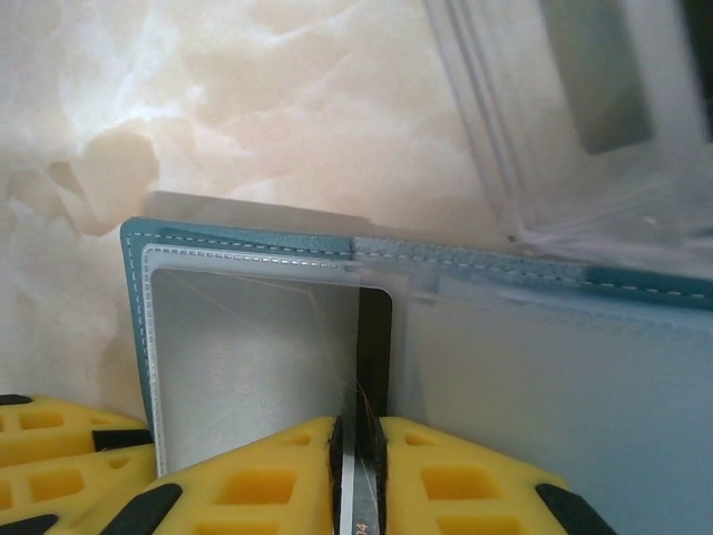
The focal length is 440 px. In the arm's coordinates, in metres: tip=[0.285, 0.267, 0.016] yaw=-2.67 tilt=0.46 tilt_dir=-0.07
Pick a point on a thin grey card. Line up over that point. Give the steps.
Thin grey card: pixel (374, 346)
Going straight down, the gripper lands at: (366, 428)
Error right in the image: about 0.001 m
Error up in the image: about 0.020 m
Image right, in the arm's axes = (cos(yaw), sin(yaw)) = (cos(-2.67), sin(-2.67)) = (-0.891, -0.454)
Image up, in the arm's axes = (-sin(yaw), cos(yaw)) = (0.454, -0.891)
Move = error right * image right + error up * image up = 0.001 * (-0.891, -0.454) + 0.020 * (0.454, -0.891) = (0.008, -0.018) m
Goal = tip + move = (0.285, 0.267) + (0.008, -0.018) = (0.293, 0.249) m
Length of the move = sqrt(0.008^2 + (-0.018)^2) = 0.01970 m
Already lined up (within 0.02 m)? 0.01970 < 0.02, so yes
